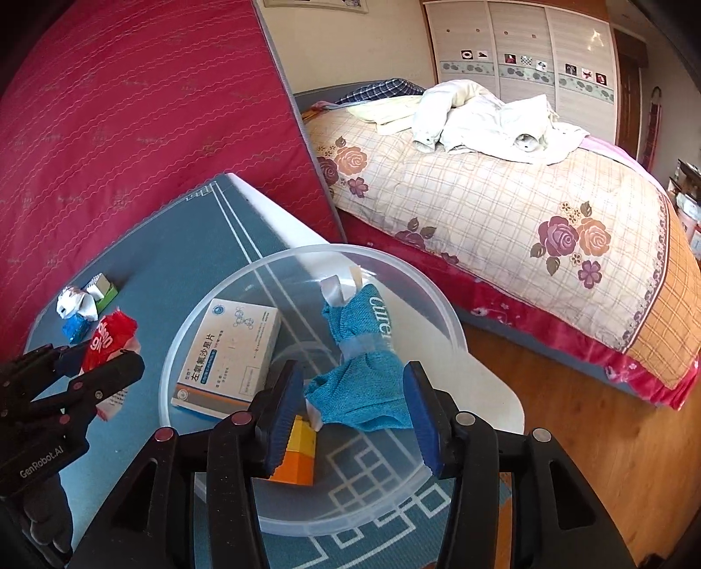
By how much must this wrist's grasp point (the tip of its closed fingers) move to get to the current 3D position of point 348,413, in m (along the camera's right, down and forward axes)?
(-0.002, 0.030, 0.017)

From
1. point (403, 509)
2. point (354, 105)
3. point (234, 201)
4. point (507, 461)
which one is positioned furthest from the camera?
point (354, 105)

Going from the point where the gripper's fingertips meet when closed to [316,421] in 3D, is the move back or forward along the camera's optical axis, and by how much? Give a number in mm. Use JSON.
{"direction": "forward", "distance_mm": 25}

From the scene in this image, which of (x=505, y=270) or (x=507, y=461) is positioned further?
(x=505, y=270)

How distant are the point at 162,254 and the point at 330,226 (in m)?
0.669

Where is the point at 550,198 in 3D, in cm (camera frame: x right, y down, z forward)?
(59.9, -30.0, 61.1)

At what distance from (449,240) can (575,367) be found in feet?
2.265

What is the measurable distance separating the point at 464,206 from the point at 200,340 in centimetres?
81.0

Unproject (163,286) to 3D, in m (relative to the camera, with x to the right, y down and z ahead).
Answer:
(-0.273, -0.017, 0.326)

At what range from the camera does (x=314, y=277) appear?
0.873 ft

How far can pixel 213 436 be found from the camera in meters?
0.064

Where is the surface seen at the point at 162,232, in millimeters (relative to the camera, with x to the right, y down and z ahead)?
(-392, -137, 455)

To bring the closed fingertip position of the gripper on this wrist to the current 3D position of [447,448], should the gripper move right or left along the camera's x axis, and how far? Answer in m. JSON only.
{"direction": "right", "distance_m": 0.027}

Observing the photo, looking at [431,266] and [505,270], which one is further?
[431,266]

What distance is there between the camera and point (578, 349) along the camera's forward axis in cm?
66.0

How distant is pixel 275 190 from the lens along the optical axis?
2.676 ft

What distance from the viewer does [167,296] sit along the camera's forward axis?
0.307m

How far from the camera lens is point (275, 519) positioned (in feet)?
0.415

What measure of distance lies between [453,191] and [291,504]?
0.872 m

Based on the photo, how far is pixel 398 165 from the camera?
85.9 centimetres

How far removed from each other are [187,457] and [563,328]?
964mm

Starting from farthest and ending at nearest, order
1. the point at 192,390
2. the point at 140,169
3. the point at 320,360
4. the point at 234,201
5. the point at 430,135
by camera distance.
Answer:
the point at 430,135, the point at 140,169, the point at 234,201, the point at 320,360, the point at 192,390

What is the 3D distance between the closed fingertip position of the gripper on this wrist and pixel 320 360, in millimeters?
86

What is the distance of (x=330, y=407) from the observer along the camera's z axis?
0.149 metres

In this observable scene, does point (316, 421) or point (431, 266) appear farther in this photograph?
point (431, 266)

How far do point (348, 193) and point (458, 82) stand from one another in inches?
27.63

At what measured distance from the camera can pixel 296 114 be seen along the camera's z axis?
2.461ft
